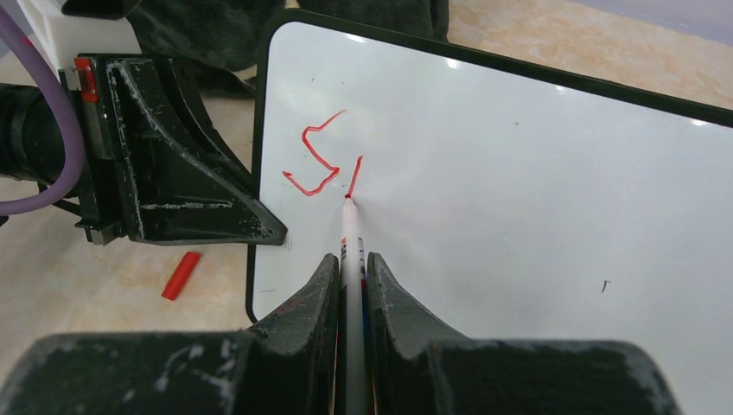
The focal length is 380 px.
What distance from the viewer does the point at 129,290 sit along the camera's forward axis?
0.308 meters

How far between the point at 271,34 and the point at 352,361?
0.154 metres

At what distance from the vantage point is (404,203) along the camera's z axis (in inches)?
7.62

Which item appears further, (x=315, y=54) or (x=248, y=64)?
(x=248, y=64)

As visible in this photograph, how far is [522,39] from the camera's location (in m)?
0.424

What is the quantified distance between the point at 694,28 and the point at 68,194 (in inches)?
23.90

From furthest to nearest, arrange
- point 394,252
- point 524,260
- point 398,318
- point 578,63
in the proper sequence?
point 578,63
point 394,252
point 524,260
point 398,318

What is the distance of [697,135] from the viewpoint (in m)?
0.143

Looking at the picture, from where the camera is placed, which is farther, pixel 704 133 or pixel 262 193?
pixel 262 193

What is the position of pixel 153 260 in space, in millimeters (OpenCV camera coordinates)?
(-183, 43, 319)

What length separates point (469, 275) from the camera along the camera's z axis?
19.9cm

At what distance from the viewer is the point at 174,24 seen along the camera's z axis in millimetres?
300

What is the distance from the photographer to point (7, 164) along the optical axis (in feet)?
0.675

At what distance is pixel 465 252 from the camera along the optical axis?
0.194 m

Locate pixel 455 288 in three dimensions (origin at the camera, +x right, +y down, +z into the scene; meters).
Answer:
(0.049, 0.043, 0.206)

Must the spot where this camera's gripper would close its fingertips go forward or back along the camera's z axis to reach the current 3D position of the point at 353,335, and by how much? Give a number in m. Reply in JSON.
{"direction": "back", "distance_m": 0.048}

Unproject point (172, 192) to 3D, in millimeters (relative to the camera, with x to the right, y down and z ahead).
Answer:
(-111, -10, 212)

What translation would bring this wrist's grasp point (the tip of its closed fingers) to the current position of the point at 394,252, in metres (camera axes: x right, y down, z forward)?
(0.019, 0.003, 0.059)

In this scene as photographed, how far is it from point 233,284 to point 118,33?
0.192 m

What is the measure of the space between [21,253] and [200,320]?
18.1 cm

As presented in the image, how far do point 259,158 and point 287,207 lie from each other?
32 mm

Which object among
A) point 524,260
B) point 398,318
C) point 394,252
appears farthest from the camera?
point 394,252

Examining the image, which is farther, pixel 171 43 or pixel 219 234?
pixel 171 43

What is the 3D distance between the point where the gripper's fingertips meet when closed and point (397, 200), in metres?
0.055

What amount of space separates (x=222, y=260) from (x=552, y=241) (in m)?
0.255

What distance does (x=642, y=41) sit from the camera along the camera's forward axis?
41.7cm

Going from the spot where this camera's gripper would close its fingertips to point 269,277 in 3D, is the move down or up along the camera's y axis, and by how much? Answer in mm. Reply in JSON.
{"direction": "down", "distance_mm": 23}
